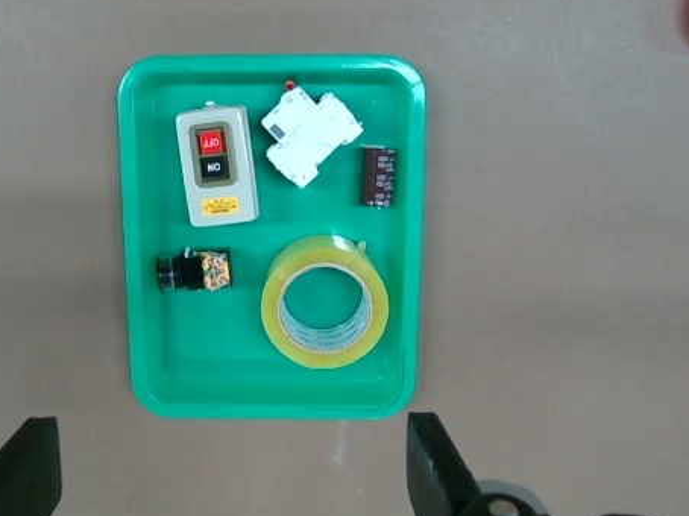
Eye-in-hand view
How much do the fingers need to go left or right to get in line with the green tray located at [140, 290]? 110 millimeters left
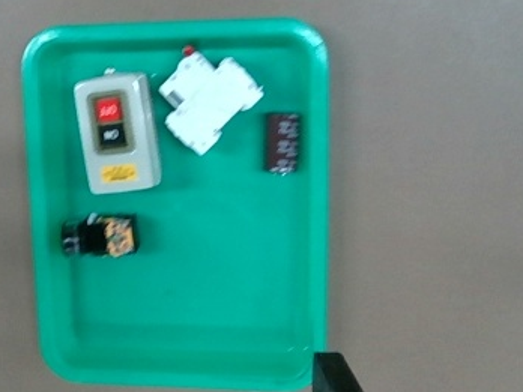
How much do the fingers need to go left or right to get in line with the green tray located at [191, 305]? 20 millimeters right
